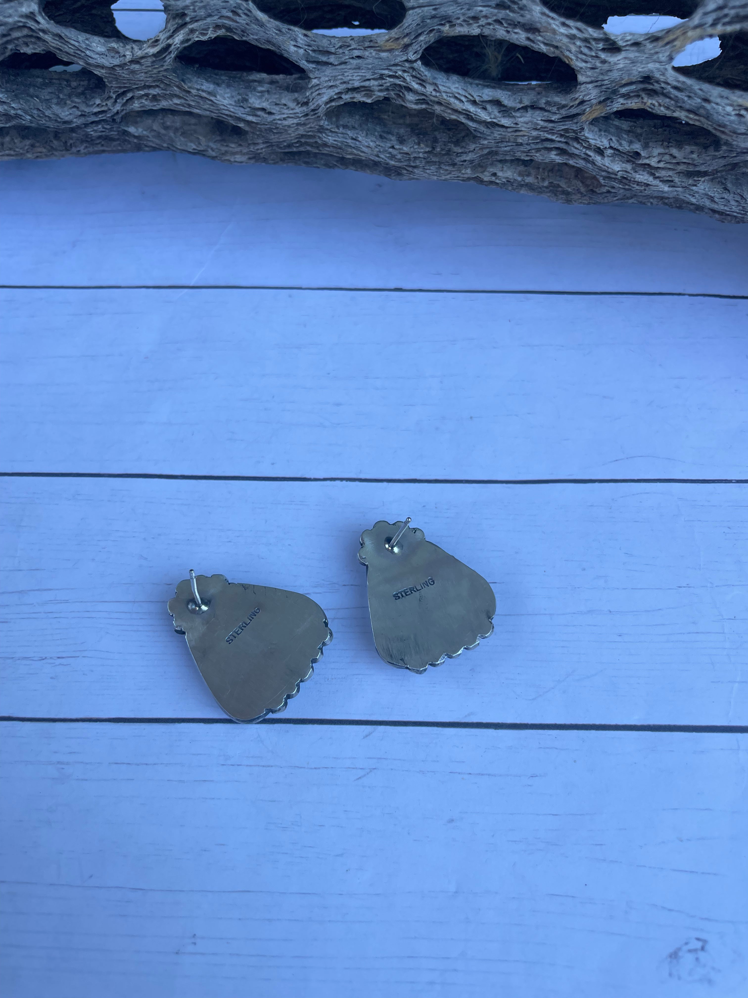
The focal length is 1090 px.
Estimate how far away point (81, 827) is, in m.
0.17
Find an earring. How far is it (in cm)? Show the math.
Position in the image: (248, 641)
Endpoints: (176, 589), (306, 679)
Size in the image = √((306 - 176)² + (679 - 589)²) = 158 px
True size ≈ 2.6 cm
Depth = focal length · true size / size in the image = 1090 · 2.6 / 158 = 17.9 cm
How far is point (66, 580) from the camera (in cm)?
18.9
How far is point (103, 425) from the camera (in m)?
0.20
